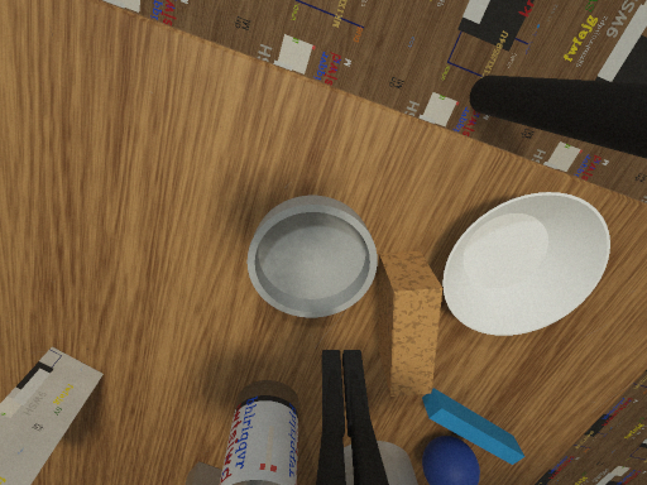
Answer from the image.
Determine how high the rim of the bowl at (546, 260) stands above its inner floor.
Approximately 24 millimeters
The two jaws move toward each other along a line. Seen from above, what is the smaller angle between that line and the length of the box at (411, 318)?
Approximately 86 deg
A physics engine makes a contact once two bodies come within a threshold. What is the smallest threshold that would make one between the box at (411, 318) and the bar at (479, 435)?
Approximately 53 millimeters
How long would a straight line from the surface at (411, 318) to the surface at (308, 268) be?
Approximately 74 millimeters
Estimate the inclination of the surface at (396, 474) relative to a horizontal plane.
Approximately 87 deg
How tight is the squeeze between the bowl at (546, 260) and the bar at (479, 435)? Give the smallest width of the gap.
Approximately 83 millimeters
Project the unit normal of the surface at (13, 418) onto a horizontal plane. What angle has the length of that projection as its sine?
Approximately 90 deg
